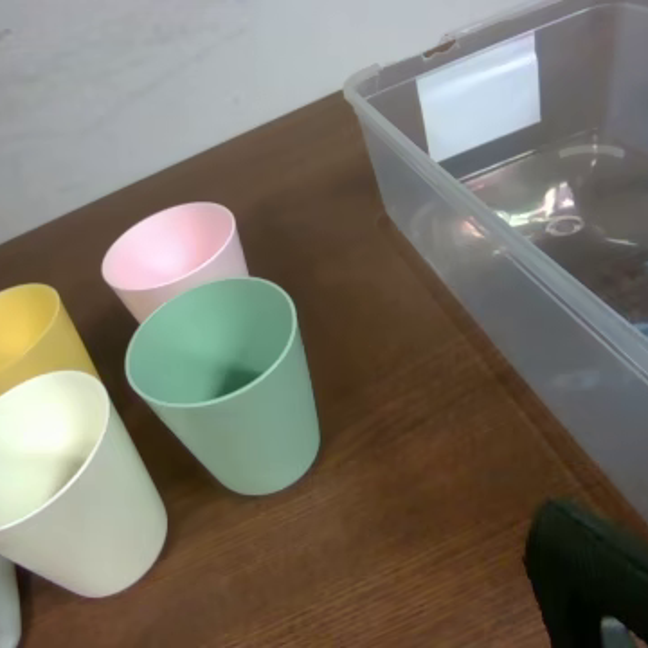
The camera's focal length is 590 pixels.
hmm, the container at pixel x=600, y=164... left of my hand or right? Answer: I'd say right.
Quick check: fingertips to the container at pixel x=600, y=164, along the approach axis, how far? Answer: 12.6 inches ahead.
